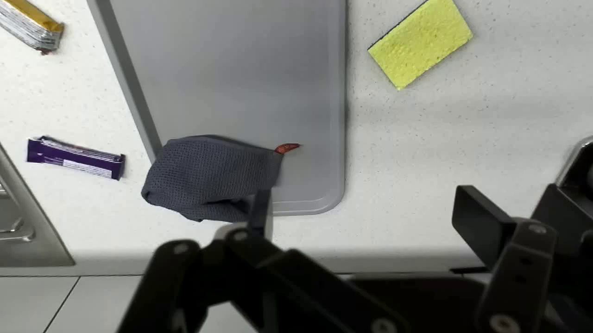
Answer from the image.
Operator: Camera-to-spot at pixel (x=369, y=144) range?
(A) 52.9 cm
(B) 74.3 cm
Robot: A
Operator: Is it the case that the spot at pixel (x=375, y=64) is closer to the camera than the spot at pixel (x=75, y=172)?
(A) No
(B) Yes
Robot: B
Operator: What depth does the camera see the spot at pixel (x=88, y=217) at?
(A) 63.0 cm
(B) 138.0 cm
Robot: A
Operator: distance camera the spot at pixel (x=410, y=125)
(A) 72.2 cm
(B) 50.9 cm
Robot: B
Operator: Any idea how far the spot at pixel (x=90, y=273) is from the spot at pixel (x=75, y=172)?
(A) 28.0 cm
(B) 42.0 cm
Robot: A
